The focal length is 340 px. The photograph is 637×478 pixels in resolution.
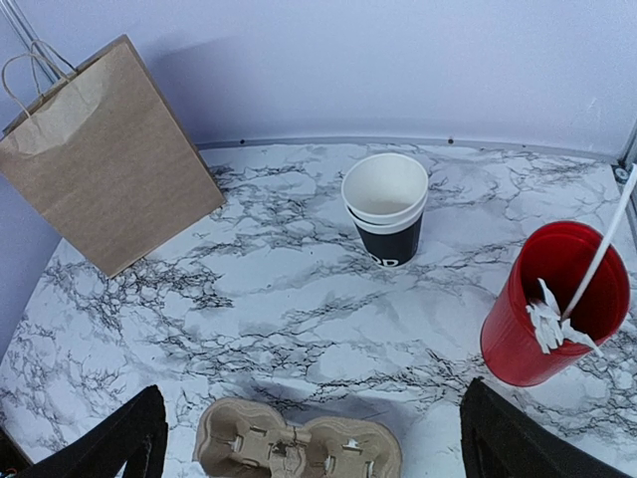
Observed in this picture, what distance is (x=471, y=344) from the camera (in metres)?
0.340

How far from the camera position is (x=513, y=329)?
0.235m

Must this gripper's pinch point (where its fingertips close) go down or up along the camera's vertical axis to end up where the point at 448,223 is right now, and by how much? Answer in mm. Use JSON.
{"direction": "up", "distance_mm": 69}

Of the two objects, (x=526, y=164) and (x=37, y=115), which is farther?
(x=526, y=164)

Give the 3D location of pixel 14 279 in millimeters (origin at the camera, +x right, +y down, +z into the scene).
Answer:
(-678, 99, 581)

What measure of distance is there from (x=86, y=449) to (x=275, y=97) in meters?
0.605

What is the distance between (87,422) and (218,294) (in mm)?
300

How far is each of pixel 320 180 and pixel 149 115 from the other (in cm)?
28.1

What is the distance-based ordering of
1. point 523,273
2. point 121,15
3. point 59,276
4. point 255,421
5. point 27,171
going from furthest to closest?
point 59,276
point 121,15
point 27,171
point 255,421
point 523,273

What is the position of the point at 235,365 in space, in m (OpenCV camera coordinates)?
(-0.093, 0.161, 0.400)

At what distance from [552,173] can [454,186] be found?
0.554 feet

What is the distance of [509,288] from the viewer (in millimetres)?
235

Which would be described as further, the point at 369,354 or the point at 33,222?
the point at 33,222

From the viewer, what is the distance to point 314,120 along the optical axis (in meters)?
0.605

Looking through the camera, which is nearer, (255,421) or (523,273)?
(523,273)

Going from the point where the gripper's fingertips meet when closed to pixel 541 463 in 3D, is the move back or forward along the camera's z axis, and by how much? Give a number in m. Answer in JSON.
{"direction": "back", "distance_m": 0.043}

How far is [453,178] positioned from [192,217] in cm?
42.3

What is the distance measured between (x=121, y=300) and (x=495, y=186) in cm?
61.6

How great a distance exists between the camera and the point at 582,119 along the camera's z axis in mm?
411

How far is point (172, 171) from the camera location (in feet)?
1.617

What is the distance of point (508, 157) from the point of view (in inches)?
18.59

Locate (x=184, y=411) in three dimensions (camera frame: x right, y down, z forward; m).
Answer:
(-0.158, 0.222, 0.376)

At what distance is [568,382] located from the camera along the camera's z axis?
0.908ft

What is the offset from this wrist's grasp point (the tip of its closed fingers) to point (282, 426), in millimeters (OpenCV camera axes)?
(-29, 135, 209)

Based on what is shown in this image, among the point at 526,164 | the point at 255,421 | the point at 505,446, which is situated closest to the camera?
the point at 505,446

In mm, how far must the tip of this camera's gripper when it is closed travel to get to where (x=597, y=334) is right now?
267

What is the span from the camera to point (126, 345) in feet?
1.501
